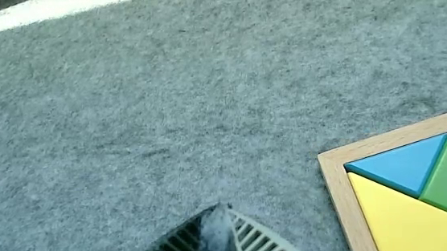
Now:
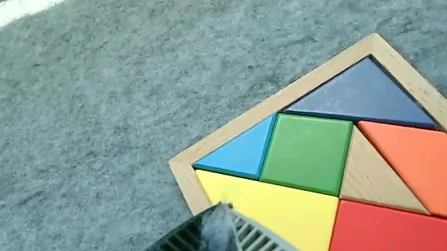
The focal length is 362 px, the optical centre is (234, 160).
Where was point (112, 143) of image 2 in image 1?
[244, 122]
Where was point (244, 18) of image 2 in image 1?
[406, 32]
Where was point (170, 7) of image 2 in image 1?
[326, 4]
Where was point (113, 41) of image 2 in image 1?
[262, 25]
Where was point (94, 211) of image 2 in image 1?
[215, 182]
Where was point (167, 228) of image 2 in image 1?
[286, 219]
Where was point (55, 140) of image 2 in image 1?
[188, 105]
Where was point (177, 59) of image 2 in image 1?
[325, 58]
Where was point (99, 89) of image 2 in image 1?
[240, 68]
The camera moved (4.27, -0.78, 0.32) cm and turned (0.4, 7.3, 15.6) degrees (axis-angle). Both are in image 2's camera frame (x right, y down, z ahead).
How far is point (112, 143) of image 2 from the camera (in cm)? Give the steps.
Same point in image 1: (244, 122)
Lens distortion: small
With the camera's turn undone = (244, 122) rotated by (-0.4, -7.3, -15.6) degrees = (188, 129)
Parallax in x = 188 − 112 = 76 px
Pixels from centre = 188 − 234 = -46 px
Depth = (focal length × move right − pixels from centre × move ahead) / parallax = (362 × 4.27 − (-46) × 0.32) / 76 = (1545.74 − (-14.72)) / 76 = 1560.46 / 76 = 20.5 cm
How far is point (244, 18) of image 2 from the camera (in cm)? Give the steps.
Same point in image 1: (406, 32)
Lens distortion: small
With the camera's turn undone = (406, 32) rotated by (-0.4, -7.3, -15.6) degrees = (315, 7)
Parallax in x = 315 − 244 = 71 px
Pixels from centre = 315 − 234 = 81 px
Depth = (focal length × move right − pixels from centre × move ahead) / parallax = (362 × 4.27 − 81 × 0.32) / 71 = (1545.74 − 25.92) / 71 = 1519.82 / 71 = 21.4 cm
